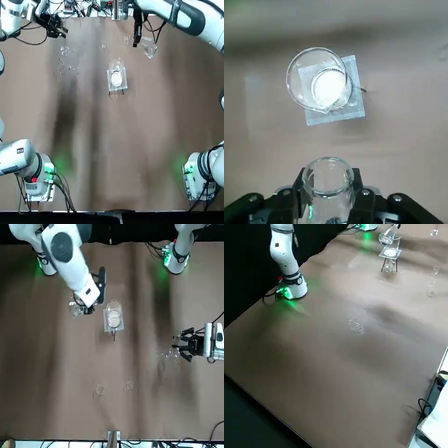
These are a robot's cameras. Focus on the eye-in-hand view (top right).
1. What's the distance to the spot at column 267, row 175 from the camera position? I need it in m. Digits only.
0.555
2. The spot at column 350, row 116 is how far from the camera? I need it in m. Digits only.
0.372
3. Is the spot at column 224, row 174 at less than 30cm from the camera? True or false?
False
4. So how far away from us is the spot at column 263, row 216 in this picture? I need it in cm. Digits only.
9.7
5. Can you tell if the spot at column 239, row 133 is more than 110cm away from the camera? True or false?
False
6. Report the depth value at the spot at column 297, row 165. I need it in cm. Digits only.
53.8
